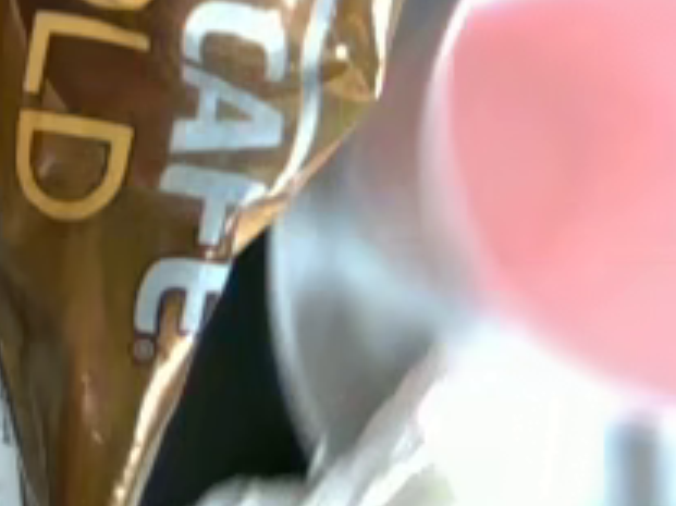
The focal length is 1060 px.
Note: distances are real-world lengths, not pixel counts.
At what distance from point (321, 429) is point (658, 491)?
82 millimetres

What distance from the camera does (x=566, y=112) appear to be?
0.530ft

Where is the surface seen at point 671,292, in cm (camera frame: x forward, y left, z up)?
(16.4, -4.5, -0.6)

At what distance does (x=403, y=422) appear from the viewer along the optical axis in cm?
20.7

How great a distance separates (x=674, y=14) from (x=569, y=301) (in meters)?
0.043

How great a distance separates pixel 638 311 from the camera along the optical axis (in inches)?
6.31

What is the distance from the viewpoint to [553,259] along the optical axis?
6.23 inches

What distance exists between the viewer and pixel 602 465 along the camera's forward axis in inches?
9.75

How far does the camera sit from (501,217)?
15.7 cm

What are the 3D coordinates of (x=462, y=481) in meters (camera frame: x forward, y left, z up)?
(0.191, -0.020, -0.039)

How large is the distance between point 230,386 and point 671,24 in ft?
0.365

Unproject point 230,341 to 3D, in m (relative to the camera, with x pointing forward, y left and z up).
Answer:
(0.227, 0.023, -0.019)

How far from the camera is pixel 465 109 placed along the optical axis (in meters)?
0.157

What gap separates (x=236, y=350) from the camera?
22.7 cm

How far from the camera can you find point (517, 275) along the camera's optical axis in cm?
15.5
